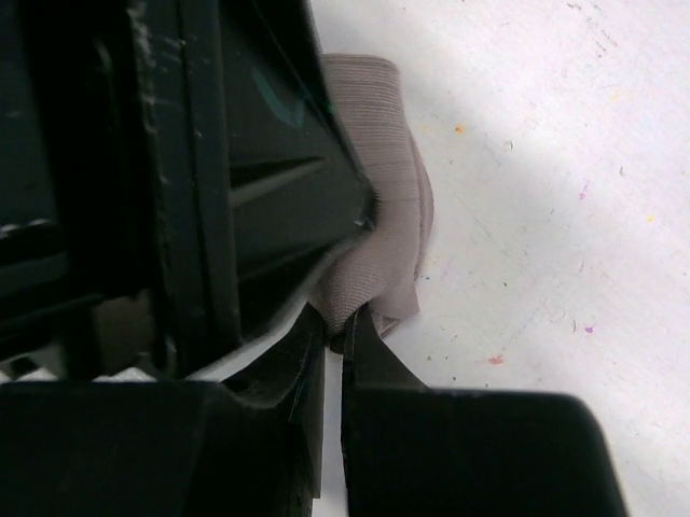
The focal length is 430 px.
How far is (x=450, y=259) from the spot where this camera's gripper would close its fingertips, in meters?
0.050

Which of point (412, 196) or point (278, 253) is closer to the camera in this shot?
point (278, 253)

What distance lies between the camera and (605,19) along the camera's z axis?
17.6 cm

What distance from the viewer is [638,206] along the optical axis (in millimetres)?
175

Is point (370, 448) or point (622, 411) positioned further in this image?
point (622, 411)

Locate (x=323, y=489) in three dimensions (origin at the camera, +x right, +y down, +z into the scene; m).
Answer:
(-0.007, 0.054, 0.098)

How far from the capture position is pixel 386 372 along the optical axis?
83 mm

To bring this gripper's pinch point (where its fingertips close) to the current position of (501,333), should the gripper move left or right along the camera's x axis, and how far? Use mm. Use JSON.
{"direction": "right", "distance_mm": 64}

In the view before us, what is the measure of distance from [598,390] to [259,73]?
0.175m

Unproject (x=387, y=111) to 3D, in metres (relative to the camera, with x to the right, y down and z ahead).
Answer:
(0.010, -0.043, 0.126)

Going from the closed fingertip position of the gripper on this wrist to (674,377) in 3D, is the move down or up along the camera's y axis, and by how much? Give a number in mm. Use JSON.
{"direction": "down", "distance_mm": 32}

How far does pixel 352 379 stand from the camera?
8.0 cm

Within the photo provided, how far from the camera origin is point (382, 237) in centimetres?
13.0

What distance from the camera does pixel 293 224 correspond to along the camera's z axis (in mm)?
90

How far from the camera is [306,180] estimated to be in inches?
3.64

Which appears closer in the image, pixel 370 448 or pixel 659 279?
pixel 370 448

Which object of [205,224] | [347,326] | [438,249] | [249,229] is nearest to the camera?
[205,224]

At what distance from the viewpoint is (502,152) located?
0.170m

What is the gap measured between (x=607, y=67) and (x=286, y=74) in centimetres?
15.8

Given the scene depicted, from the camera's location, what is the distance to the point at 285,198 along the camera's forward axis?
0.086 m

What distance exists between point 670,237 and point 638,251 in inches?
0.61

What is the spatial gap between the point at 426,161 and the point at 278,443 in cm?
13.6

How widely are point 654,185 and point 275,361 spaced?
6.91 inches

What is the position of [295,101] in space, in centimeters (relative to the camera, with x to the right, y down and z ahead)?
(-1.2, -3.1, 8.6)

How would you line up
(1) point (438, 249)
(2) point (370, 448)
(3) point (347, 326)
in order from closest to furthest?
(2) point (370, 448), (3) point (347, 326), (1) point (438, 249)

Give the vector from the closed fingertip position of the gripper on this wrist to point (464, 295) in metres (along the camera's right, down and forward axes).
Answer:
(0.049, -0.003, 0.018)

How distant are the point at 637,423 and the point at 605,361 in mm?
30
